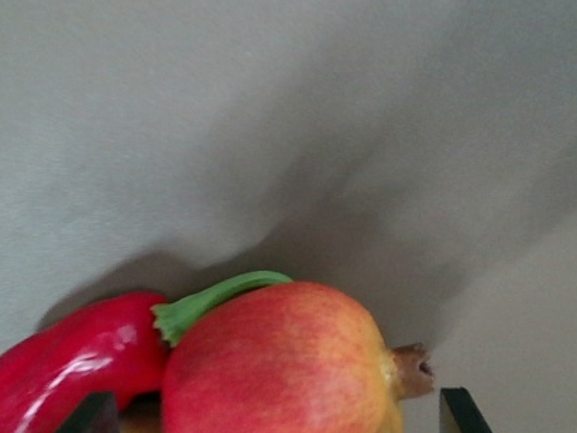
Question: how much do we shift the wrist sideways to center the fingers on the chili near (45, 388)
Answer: 7.8cm left.

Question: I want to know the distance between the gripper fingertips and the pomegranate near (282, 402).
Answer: 1.5cm.

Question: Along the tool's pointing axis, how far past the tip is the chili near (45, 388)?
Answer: 1.5cm.

